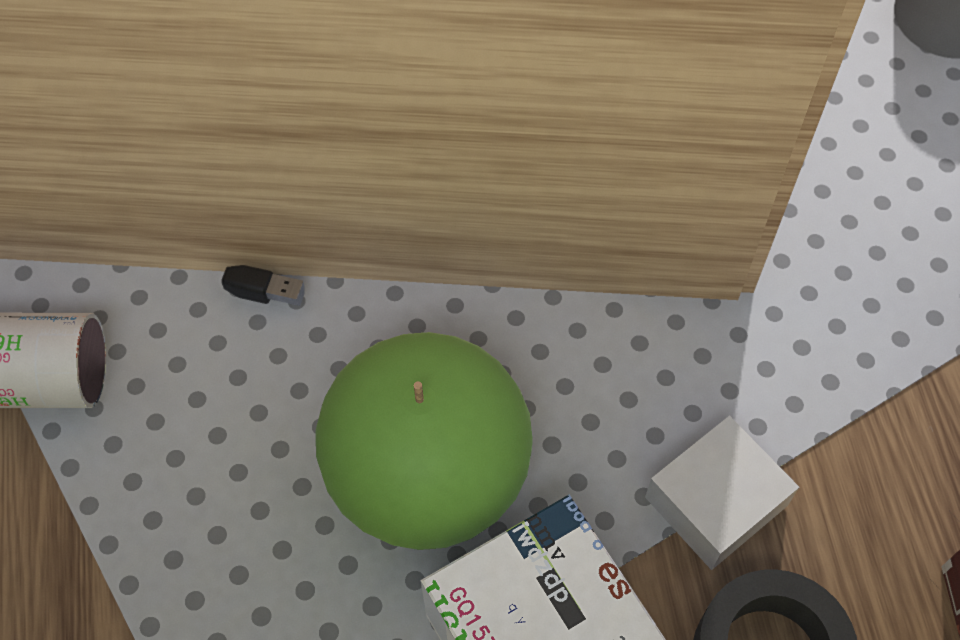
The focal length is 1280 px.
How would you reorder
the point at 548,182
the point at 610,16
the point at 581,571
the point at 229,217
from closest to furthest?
the point at 610,16, the point at 581,571, the point at 548,182, the point at 229,217

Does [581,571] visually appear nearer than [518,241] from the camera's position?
Yes

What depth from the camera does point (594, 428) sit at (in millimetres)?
448

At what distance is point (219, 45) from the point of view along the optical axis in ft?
1.18

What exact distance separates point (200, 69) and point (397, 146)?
65 millimetres

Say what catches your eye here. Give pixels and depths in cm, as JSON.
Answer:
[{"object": "block", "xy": [720, 492], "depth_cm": 41.7}]

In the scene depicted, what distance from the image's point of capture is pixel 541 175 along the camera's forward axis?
16.05 inches

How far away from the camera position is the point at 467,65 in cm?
36.1

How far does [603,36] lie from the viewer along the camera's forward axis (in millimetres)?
347

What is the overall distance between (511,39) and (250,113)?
0.09 meters

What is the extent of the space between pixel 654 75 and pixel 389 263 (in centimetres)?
14.2

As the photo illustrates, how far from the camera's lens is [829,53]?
0.35 metres

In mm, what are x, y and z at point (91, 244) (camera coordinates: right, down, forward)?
(-142, -28, 467)

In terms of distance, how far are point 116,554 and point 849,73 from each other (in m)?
0.34

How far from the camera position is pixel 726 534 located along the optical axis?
0.41 meters

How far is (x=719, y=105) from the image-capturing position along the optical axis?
0.37m

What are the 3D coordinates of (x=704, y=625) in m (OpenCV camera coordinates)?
(0.070, 0.095, 0.398)

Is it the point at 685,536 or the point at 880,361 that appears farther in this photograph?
the point at 880,361
